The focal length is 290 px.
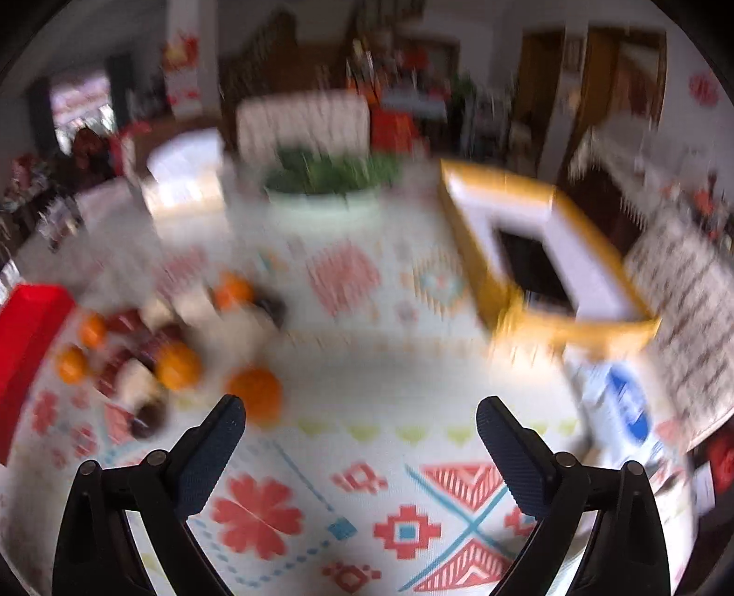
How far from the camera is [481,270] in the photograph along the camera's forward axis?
22.6 centimetres

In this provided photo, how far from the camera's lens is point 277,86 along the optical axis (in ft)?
9.036

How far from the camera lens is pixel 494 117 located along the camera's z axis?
287.6 cm

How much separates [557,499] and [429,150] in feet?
9.992

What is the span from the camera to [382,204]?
1.236ft

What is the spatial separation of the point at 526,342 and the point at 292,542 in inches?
8.74

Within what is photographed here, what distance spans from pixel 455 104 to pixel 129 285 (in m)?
4.015

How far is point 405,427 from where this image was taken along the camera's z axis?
0.539 ft

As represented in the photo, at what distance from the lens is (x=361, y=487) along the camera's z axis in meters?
0.136

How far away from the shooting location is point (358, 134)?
0.776m

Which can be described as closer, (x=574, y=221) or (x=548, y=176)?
(x=574, y=221)

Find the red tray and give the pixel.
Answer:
(21, 344)

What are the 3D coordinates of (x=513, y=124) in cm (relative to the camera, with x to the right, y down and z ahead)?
(183.7, -221.9, 277.5)

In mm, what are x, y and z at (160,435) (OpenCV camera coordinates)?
(-140, 91, 140)

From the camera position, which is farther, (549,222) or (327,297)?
(549,222)

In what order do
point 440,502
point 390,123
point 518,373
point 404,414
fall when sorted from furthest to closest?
point 390,123
point 518,373
point 404,414
point 440,502

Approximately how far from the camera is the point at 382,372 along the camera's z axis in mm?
193

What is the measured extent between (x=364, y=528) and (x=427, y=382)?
10.6cm
